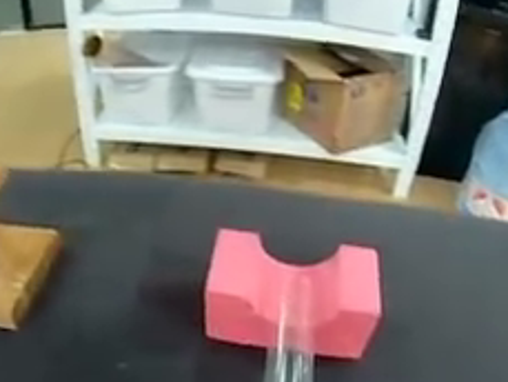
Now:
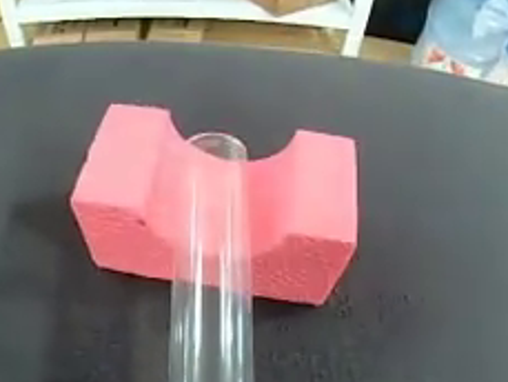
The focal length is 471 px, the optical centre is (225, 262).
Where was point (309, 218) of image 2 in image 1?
[350, 299]
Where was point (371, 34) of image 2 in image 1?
[422, 173]
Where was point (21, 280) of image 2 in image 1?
[147, 338]
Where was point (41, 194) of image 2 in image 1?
[159, 282]
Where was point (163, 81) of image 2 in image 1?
[251, 213]
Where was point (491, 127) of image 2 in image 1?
[491, 255]
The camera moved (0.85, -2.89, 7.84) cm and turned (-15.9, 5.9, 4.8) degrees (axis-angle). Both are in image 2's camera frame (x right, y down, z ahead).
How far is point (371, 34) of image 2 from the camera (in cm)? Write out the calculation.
In image 1: (422, 173)
Lens distortion: too large to triangulate
Estimated depth ≈ 151.8 cm
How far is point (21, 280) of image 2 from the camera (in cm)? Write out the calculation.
In image 1: (147, 338)
Lens distortion: too large to triangulate
Estimated depth ≈ 15.5 cm
